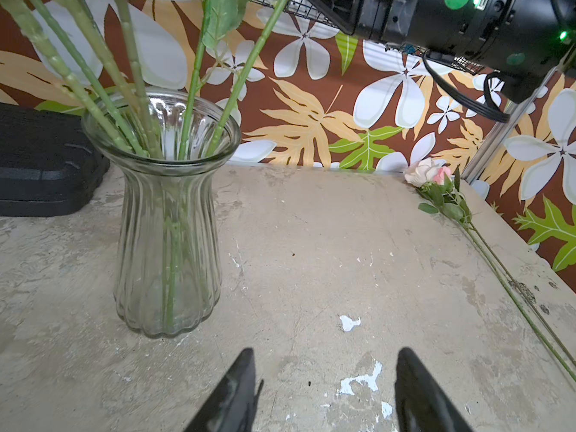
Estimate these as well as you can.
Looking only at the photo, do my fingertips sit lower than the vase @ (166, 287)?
Yes.
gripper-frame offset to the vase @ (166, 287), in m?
You'd move 0.144 metres left, 0.094 metres down and 0.137 metres forward.
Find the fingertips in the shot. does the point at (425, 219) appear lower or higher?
The point at (425, 219) is higher in the shot.
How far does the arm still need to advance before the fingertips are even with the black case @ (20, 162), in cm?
About 23.8 centimetres.
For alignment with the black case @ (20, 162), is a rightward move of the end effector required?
no
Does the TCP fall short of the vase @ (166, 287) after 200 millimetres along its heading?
no
